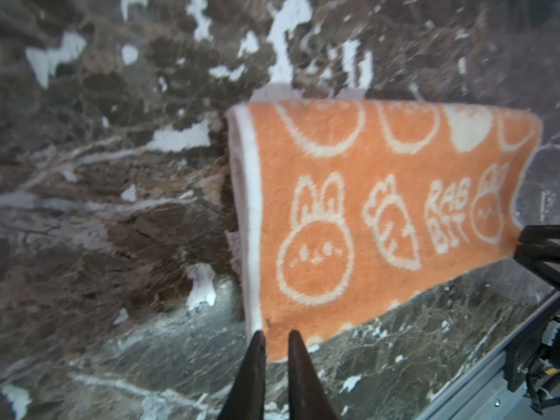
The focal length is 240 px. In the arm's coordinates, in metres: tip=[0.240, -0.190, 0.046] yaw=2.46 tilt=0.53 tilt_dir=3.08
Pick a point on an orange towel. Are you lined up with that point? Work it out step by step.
Orange towel: pixel (376, 188)
Spot straight below the gripper: (250, 310)
Offset right in the picture ≈ 0.079 m
Offset up in the picture ≈ 0.053 m
Picture right, in the arm's axes = (cos(yaw), sin(yaw)) = (cos(2.46), sin(2.46)) = (-0.777, 0.630)
Picture up, in the arm's axes = (-sin(yaw), cos(yaw)) = (-0.630, -0.777)
Move = offset right · picture right + offset up · picture up = 0.079 · (-0.777, 0.630) + 0.053 · (-0.630, -0.777) = (-0.095, 0.009) m
Goal = tip + move = (0.240, -0.190) + (-0.095, 0.009) = (0.145, -0.181) m
Length of the move = √((-0.095)² + 0.009²) = 0.095 m
Lined up (within 0.02 m)? 0.095 ≥ 0.02, so no
